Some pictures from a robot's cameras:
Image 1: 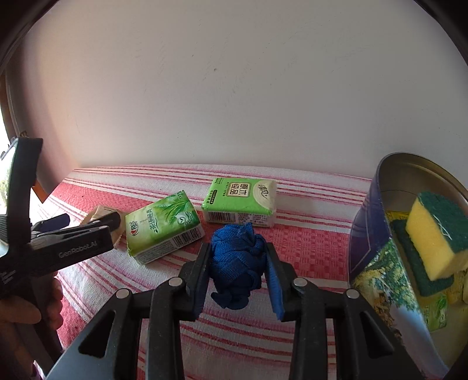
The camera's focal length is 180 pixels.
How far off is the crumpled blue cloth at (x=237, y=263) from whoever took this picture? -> 9.2cm
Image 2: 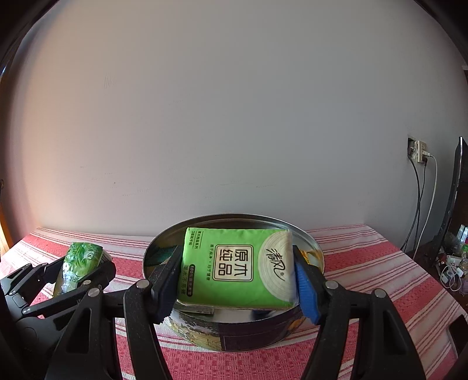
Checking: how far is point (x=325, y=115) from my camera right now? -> 39.3cm
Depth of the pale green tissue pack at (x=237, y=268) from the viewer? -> 9.4cm
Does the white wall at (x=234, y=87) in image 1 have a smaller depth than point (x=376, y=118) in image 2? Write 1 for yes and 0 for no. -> 1
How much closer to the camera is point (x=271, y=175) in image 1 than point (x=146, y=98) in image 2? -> 12.3cm
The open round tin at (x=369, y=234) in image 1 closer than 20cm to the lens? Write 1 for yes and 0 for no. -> 1
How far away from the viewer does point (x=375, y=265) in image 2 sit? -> 28.2cm
